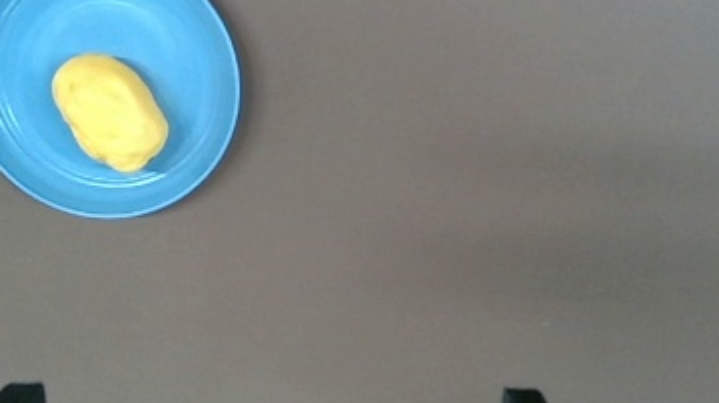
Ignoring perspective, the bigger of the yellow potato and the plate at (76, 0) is the plate.
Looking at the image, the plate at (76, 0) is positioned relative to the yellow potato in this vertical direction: up.
